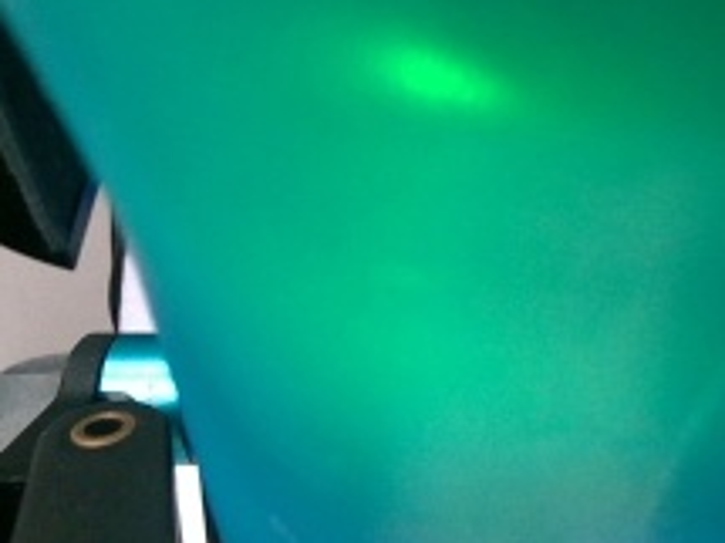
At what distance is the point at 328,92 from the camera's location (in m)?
0.045

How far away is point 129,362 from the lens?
0.093 metres

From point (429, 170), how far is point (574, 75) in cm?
1.0

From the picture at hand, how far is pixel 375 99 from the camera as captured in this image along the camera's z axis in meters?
0.044

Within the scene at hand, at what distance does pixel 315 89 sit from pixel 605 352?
2.6 centimetres

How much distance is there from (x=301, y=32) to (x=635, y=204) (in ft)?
0.075

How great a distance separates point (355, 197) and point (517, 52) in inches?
0.53

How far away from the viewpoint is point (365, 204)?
0.155ft

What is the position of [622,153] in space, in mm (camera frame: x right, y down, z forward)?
(16, -7, 43)

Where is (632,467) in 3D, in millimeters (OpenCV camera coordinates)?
(20, 15, 54)

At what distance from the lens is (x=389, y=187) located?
46 millimetres

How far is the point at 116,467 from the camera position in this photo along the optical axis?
7.2cm

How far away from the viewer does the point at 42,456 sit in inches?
2.87

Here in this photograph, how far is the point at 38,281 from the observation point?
125.2 centimetres

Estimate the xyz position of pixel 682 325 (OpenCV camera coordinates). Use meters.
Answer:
(0.021, 0.004, 0.048)

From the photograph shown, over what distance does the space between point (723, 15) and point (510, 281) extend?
0.065 feet

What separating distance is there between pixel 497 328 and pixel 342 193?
0.045 feet

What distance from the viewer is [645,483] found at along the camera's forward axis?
0.180ft
